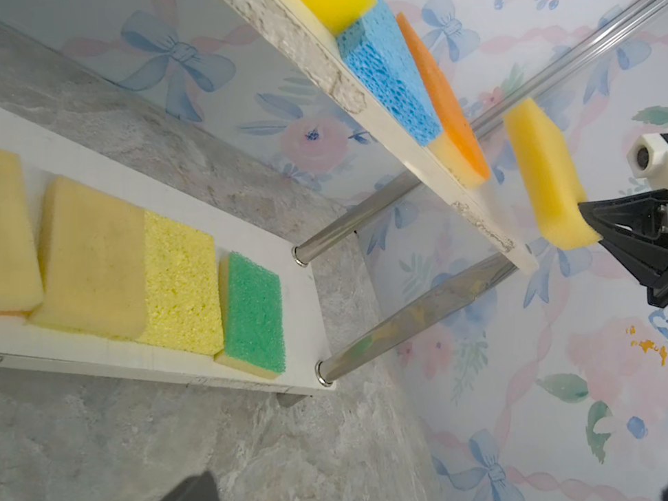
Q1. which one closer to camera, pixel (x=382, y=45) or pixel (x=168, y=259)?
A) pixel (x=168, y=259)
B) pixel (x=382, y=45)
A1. B)

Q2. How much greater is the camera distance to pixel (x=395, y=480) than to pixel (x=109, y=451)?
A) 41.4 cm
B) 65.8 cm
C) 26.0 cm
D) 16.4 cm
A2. C)

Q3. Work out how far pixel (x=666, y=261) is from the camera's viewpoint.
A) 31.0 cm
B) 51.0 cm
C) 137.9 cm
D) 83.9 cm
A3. A)

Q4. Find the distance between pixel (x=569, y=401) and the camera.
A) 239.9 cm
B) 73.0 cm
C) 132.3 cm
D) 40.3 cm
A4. B)

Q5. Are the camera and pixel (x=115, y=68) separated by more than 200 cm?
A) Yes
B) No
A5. B)

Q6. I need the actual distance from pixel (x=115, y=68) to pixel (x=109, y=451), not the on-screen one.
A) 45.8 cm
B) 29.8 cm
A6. A)

